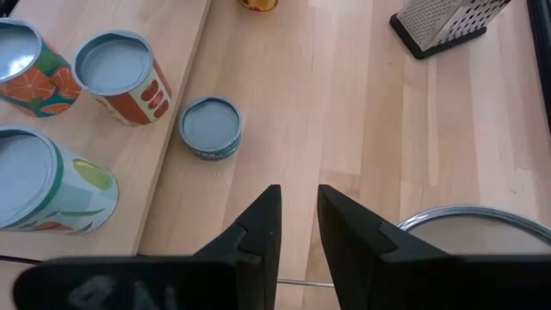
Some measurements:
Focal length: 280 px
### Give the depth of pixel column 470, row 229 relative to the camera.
24.7 cm

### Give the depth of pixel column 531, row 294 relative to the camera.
3.4 cm

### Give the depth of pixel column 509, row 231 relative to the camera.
23.6 cm

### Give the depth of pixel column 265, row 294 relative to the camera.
6.7 cm

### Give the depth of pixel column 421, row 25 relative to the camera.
36.3 cm

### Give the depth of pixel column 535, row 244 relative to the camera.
22.7 cm

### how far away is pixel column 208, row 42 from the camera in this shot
36.3 cm

